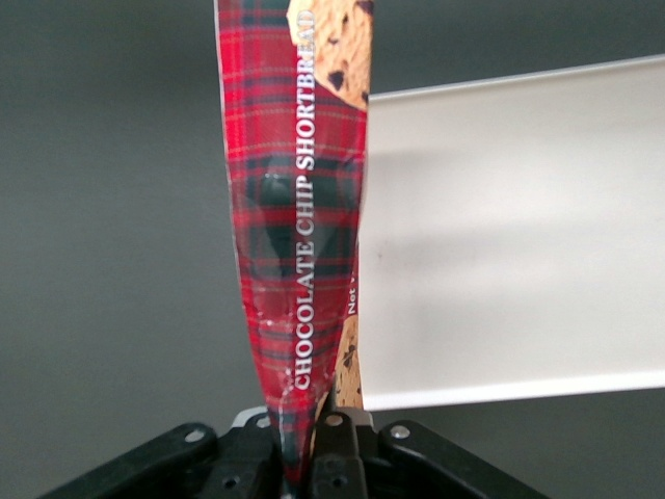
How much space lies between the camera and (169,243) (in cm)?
36.1

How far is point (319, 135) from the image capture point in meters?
0.08

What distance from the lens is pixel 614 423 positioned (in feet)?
1.17

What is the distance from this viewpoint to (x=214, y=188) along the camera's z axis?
0.35 m

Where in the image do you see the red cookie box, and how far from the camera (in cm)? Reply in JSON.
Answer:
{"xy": [302, 208], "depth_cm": 8.5}

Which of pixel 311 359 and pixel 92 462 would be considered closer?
pixel 311 359

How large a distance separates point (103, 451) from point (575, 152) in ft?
1.68

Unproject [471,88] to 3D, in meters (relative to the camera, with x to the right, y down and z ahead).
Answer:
(0.110, -0.135, 0.326)

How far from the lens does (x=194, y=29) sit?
335 mm

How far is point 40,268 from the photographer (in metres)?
0.37

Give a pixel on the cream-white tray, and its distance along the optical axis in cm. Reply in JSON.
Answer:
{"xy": [509, 239], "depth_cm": 34.0}

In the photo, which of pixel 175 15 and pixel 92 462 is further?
pixel 92 462

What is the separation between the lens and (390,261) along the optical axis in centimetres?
35.0

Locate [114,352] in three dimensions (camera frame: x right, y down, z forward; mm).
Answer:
(-209, 93, 380)

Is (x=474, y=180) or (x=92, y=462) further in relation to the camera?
(x=92, y=462)

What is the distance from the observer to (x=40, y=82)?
13.83 inches

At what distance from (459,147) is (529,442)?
10.68 inches

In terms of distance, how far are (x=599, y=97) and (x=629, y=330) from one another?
0.643 ft

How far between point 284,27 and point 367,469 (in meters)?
0.11
